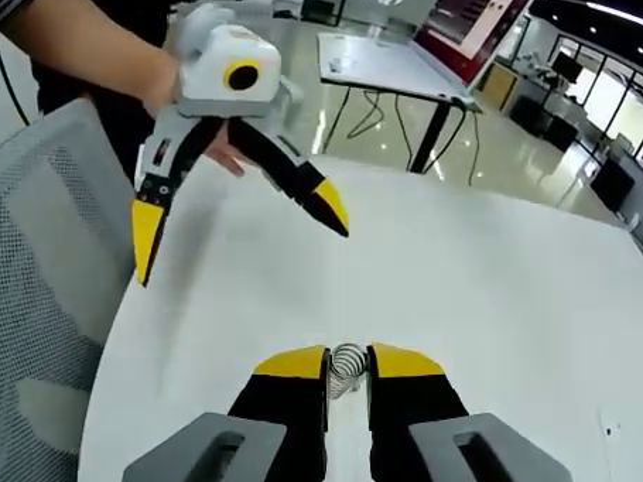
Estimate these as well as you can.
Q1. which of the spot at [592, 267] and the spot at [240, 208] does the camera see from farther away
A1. The spot at [592, 267]

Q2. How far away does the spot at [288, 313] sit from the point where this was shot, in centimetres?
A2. Approx. 28 centimeters

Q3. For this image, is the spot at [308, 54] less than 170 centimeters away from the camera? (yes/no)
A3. No

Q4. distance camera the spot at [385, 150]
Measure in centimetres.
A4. Approx. 203 centimeters

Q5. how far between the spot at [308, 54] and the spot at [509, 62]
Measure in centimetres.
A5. Approx. 344 centimeters

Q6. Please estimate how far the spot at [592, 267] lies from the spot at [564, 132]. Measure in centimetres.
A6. Approx. 463 centimeters

